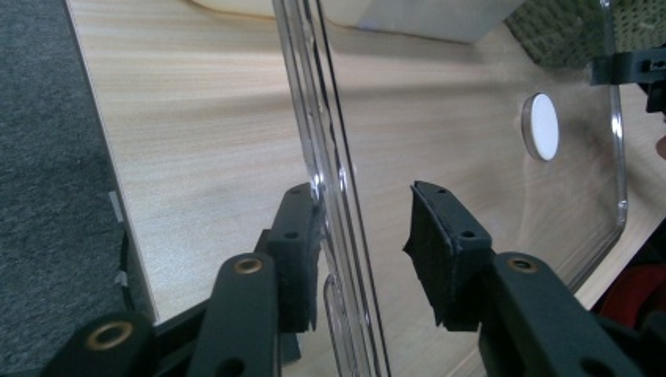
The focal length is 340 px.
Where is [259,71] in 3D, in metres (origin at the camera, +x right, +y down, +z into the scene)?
(-0.037, -0.058, 0.169)

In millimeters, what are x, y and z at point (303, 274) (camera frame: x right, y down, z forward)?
(-7, 19, 76)

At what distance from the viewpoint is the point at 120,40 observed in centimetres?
14.2

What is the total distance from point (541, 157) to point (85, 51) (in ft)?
0.97

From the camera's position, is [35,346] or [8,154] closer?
[35,346]

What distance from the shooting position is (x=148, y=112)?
5.19 inches

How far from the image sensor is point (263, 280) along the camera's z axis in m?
0.07

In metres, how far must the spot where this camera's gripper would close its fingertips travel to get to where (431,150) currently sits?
0.11

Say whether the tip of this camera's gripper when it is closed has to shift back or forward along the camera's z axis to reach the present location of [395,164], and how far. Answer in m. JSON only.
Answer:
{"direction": "forward", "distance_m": 0.070}

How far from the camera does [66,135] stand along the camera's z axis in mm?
728

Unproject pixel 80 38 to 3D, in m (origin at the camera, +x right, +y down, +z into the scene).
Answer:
(-0.100, -0.060, 0.134)

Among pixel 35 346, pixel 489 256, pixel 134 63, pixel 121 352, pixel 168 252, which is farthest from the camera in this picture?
pixel 35 346

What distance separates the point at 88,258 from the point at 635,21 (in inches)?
37.03

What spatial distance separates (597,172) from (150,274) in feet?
1.14

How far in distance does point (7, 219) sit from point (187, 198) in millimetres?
735

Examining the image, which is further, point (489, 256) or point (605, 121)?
point (605, 121)

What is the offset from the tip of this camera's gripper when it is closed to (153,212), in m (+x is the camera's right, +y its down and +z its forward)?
(-0.071, 0.001, 0.002)

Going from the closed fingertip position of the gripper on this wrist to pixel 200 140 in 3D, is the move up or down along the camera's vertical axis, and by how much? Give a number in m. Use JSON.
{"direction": "up", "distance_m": 0.027}

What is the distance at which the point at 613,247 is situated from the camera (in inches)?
10.26

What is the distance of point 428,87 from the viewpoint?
238 mm

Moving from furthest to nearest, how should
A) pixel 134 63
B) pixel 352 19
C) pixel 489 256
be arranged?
pixel 352 19, pixel 134 63, pixel 489 256

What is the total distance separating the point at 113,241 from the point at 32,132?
0.29 meters

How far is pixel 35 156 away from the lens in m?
0.68

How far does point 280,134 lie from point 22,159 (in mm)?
784

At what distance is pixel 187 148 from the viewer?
13.2 cm

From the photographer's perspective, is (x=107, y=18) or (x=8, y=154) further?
(x=8, y=154)

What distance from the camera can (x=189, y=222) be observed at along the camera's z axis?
0.12m
